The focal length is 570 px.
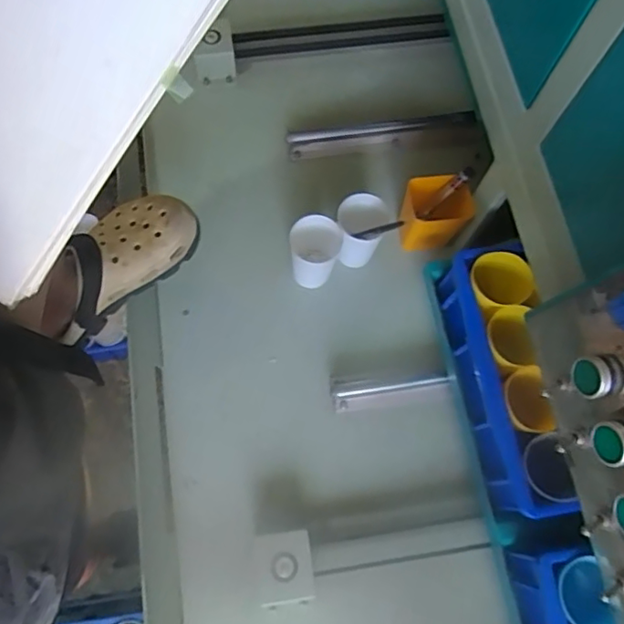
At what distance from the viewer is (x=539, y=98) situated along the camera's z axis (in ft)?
1.72

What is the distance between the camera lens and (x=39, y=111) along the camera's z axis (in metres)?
0.30

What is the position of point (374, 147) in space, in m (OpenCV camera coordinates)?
(0.091, -0.245, 0.833)

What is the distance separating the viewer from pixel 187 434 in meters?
0.70

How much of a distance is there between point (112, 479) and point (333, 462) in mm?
673

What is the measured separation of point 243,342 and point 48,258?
431 millimetres

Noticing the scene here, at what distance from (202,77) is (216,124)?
0.278 feet

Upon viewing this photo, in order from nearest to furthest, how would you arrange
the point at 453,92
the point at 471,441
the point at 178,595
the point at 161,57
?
the point at 161,57 → the point at 178,595 → the point at 471,441 → the point at 453,92

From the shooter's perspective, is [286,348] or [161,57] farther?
[286,348]

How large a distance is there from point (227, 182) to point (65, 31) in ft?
1.63

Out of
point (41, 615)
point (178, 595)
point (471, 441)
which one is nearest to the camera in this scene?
point (41, 615)

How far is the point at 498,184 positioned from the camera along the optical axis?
0.61 metres

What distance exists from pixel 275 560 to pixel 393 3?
0.81m

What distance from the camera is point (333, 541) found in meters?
0.66

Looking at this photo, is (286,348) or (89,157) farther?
(286,348)

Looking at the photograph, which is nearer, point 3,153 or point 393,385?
point 3,153

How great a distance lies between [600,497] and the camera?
1.307 ft

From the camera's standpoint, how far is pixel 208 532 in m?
0.66

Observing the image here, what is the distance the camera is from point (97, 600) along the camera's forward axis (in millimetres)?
1083

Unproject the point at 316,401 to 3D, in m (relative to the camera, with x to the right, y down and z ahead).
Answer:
(0.004, 0.111, 0.716)

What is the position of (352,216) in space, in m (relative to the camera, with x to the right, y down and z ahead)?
(0.051, -0.122, 0.718)

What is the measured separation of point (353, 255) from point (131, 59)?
1.624 feet

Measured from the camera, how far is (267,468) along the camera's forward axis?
0.69 metres
